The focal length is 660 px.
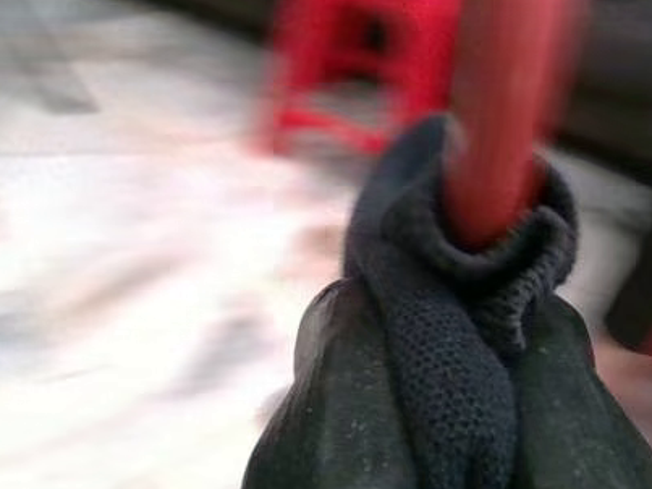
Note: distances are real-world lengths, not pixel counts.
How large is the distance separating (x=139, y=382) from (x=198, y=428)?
0.364 feet

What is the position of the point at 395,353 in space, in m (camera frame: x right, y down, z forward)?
(0.007, 0.011, 0.063)

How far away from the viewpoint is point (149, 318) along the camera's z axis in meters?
1.054

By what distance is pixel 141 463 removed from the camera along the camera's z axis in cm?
89.5

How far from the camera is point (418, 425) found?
0.058m

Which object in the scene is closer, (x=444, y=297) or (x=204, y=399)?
(x=444, y=297)

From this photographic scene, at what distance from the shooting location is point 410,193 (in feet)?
0.236

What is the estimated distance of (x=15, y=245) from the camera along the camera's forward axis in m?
1.108

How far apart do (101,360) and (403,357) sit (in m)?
0.996

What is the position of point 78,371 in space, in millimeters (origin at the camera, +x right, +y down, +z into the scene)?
(-353, 183, 968)

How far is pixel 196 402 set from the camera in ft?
3.184

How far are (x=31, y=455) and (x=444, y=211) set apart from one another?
944mm

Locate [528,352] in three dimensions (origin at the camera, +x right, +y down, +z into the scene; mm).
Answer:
(21, 11, 65)

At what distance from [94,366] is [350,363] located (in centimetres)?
98.8

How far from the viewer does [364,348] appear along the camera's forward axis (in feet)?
0.215

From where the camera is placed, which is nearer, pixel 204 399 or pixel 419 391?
pixel 419 391

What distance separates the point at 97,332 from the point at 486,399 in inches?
40.59

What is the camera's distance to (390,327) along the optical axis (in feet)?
0.215

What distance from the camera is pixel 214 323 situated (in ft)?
3.523
